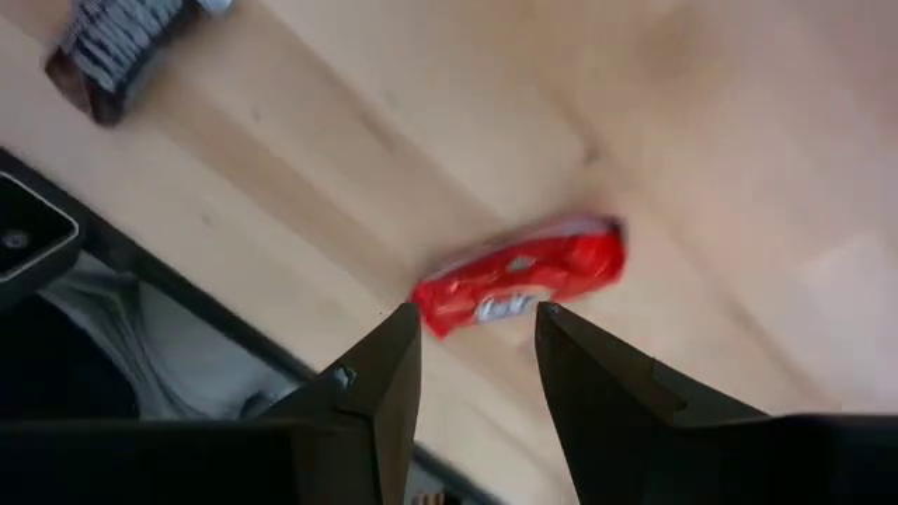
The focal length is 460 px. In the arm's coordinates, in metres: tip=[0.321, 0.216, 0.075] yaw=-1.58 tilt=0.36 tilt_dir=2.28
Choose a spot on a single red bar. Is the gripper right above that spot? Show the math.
Single red bar: at (519, 275)
Going straight down, the gripper lands at: (531, 192)
Gap right in the picture ≈ 0.000 m
Gap up in the picture ≈ -0.025 m
Picture right, in the arm's axes = (cos(yaw), sin(yaw)) = (cos(-1.58), sin(-1.58)) = (-0.009, -1.000)
Picture up, in the arm's axes = (-sin(yaw), cos(yaw)) = (1.000, -0.009)
Move = gap right × picture right + gap up × picture up = 0.000 × (-0.009, -1.000) + (-0.025) × (1.000, -0.009) = (-0.025, 0.000) m
Target = tip + move = (0.321, 0.216) + (-0.025, 0.000) = (0.296, 0.216) m
Distance to move = √((-0.025)² + 0.000²) = 0.025 m
Lined up (within 0.02 m)? 0.025 ≥ 0.02, so no
